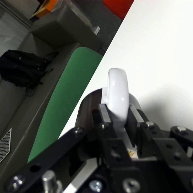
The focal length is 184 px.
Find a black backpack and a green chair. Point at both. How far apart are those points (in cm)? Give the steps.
Black backpack: at (23, 68), depth ≈ 174.9 cm
Green chair: at (69, 94), depth ≈ 62.9 cm
Difference across the image ≈ 57.0 cm
Depth difference = 174.9 - 62.9 = 112.0 cm
Straight-line distance = sqrt(difference across the image^2 + depth difference^2) = sqrt(57.0^2 + 112.0^2) = 125.7 cm
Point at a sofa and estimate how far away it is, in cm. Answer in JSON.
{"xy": [0, 112], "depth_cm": 180.8}
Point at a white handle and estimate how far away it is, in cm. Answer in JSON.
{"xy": [118, 91], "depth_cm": 16.0}
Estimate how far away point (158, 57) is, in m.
0.405
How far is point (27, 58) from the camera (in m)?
1.800
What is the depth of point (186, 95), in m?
0.317
